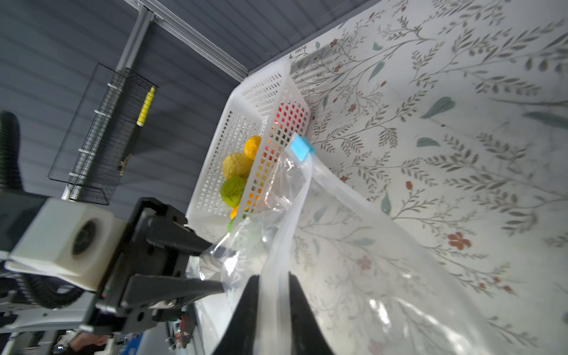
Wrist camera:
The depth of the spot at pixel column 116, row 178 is 27 inches.
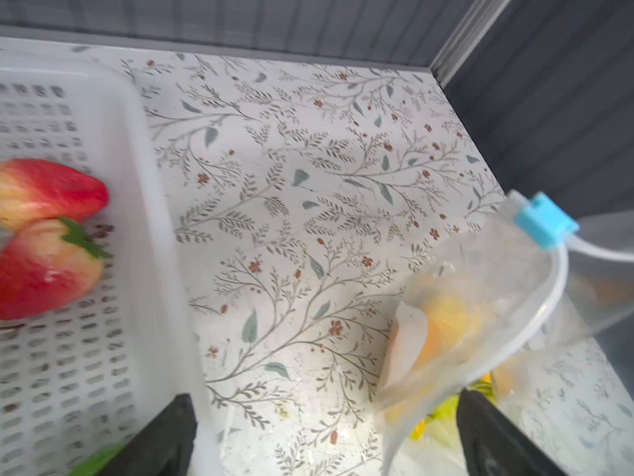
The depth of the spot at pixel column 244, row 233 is 13 inches.
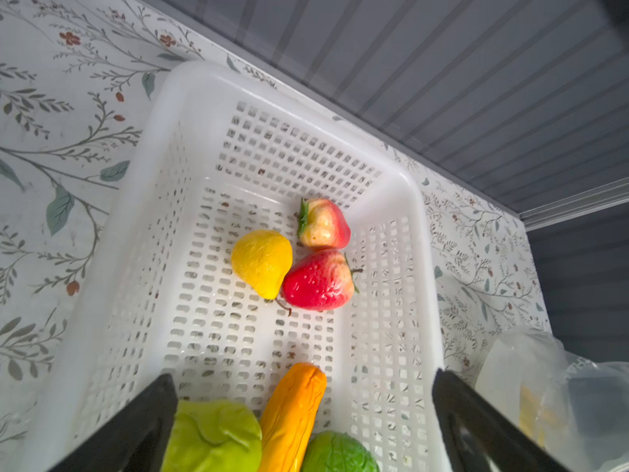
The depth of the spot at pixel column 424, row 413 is 9 inches.
